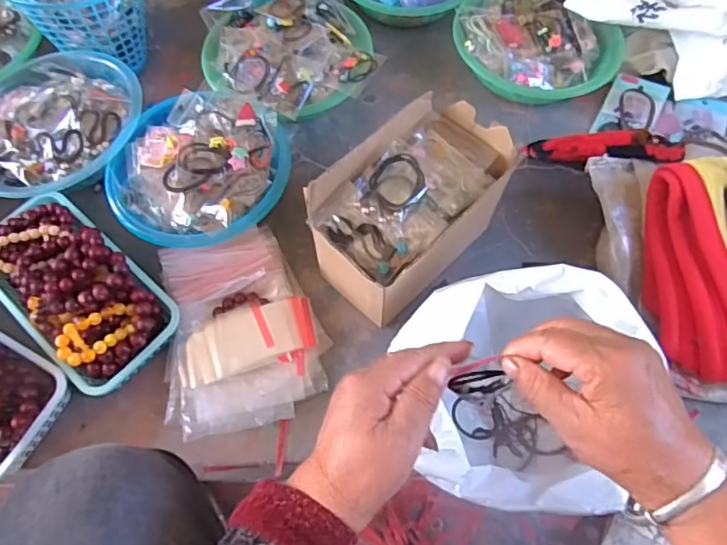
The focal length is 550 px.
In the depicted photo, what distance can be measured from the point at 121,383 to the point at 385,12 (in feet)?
2.097

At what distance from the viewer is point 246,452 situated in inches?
24.19

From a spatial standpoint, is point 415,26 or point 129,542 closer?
point 129,542

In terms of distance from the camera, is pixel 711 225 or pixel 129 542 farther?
pixel 711 225

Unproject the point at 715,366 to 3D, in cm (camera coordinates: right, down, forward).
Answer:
(37.4, 9.7, 60.2)

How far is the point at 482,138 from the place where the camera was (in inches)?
23.08

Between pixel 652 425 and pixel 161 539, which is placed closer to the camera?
pixel 652 425

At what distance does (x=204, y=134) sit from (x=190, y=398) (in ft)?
1.054

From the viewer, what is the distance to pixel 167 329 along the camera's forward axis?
63.0 cm

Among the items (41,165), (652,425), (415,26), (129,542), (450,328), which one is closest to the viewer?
(652,425)

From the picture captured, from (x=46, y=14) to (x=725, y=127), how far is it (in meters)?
0.979

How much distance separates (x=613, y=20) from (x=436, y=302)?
54.6 centimetres

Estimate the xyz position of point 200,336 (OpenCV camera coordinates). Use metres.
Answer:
(-0.189, 0.071, 0.638)

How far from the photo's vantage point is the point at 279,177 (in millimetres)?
664

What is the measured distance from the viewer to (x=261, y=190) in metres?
0.659

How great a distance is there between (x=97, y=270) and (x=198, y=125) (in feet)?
0.723

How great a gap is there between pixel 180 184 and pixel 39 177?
0.593 ft

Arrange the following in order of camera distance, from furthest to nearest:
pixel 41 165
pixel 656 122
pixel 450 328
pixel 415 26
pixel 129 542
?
pixel 415 26 → pixel 656 122 → pixel 41 165 → pixel 450 328 → pixel 129 542

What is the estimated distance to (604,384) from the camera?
1.002 feet

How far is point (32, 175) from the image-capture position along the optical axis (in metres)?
0.663

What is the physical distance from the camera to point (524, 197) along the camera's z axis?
0.744 metres

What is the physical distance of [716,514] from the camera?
0.293 m

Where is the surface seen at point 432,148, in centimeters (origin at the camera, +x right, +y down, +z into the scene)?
(7.2, -13.2, 56.7)
